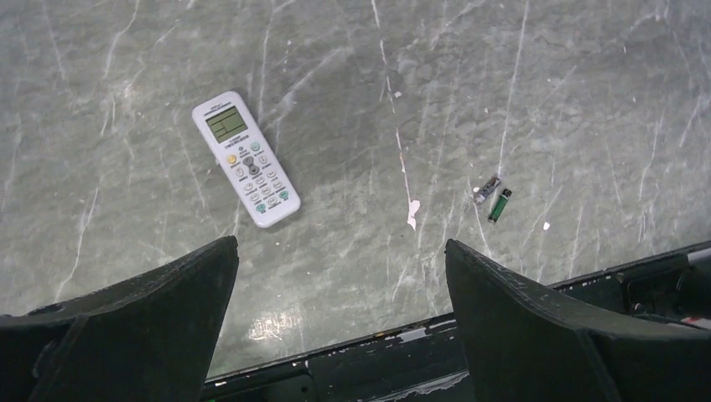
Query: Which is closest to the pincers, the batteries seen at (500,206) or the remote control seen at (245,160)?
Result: The remote control.
